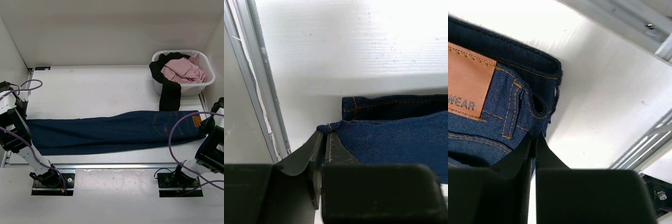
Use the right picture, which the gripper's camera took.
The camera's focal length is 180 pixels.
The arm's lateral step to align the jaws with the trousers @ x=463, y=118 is 7 centimetres left.
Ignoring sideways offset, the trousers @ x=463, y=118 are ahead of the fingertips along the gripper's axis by 3 centimetres.
